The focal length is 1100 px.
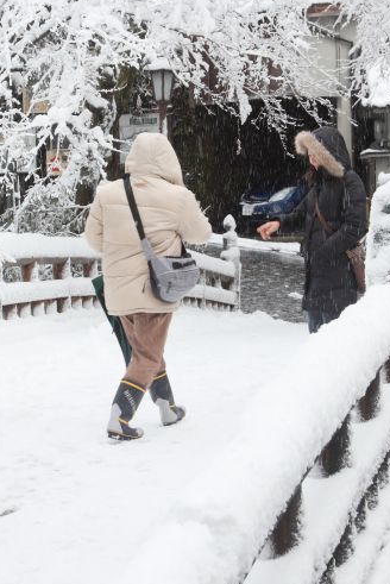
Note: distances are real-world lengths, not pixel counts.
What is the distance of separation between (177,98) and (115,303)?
16633mm

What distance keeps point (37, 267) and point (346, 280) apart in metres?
5.54

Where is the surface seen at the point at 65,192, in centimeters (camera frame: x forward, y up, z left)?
(1563, 143, 184)

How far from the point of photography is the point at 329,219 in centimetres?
831

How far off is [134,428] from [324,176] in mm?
2431

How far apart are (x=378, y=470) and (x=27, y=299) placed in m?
7.45

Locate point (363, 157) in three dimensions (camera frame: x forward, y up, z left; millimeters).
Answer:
(23791, 2906, -3619)

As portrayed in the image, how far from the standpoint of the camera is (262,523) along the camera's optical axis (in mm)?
2970

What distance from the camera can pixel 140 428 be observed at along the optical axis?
752cm

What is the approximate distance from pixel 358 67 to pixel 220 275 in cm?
436

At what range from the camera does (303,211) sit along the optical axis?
8608 mm

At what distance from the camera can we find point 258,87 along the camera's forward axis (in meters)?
20.3

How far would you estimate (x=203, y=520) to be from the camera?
9.05ft

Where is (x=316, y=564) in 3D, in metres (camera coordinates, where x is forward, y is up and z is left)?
(3.81, -0.91, -0.41)

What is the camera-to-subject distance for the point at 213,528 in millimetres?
2733

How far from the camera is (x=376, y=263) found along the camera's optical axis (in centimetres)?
702

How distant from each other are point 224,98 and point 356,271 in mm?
11256

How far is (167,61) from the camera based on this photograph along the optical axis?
15251 millimetres
